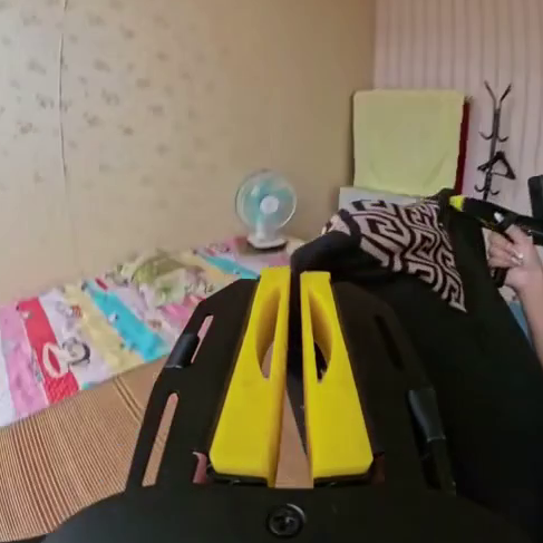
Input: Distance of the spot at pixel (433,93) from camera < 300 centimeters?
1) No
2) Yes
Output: 2)
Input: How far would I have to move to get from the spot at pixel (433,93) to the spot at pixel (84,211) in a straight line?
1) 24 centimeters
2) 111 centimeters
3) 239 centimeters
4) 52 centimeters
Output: 3)
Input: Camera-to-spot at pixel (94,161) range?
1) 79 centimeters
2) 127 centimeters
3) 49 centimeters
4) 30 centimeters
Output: 2)
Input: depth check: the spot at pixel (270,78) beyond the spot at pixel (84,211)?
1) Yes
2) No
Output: 1)
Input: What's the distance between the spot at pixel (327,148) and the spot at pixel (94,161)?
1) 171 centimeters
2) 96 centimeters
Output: 1)
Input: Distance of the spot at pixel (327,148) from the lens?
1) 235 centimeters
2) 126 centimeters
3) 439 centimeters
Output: 1)
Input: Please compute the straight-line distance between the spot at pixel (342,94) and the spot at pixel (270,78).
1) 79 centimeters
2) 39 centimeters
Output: 1)
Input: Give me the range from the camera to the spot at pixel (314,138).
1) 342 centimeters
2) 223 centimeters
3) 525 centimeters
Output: 2)
